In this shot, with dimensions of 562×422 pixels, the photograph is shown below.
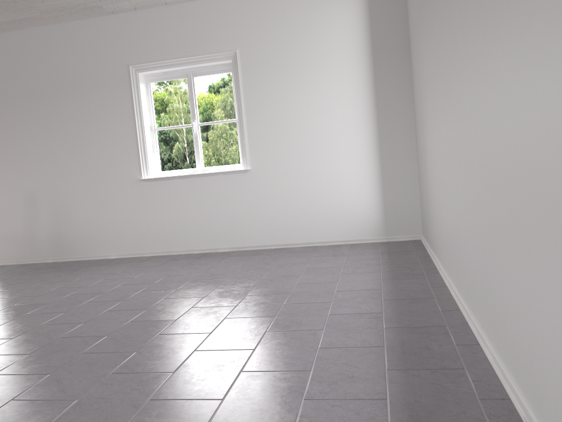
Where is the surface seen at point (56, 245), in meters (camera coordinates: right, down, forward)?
(-2.59, 0.39, 5.76)

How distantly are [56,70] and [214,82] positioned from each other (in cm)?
178

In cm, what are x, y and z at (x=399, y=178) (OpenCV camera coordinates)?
(119, -32, 497)

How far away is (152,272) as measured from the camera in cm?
459

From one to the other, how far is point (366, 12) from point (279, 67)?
100cm

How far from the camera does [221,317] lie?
2944mm

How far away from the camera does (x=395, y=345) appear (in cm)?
226

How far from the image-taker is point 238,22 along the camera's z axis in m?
5.10

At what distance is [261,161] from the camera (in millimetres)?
5209

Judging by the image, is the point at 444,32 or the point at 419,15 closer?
the point at 444,32

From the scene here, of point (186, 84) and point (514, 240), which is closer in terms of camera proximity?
point (514, 240)

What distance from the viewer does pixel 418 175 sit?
4.86 meters

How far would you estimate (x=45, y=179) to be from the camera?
224 inches

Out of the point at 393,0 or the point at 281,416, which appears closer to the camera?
the point at 281,416

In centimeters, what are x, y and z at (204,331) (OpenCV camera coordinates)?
(-42, 65, 272)

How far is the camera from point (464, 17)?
207 cm

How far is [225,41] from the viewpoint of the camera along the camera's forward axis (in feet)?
16.9

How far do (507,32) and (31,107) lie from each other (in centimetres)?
548

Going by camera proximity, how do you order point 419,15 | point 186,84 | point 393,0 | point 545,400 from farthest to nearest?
point 186,84, point 393,0, point 419,15, point 545,400

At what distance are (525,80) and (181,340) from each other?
2009mm

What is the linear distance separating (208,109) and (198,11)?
1.00 meters

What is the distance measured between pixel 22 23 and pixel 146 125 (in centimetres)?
176

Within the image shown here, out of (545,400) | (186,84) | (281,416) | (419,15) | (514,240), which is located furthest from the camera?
(186,84)
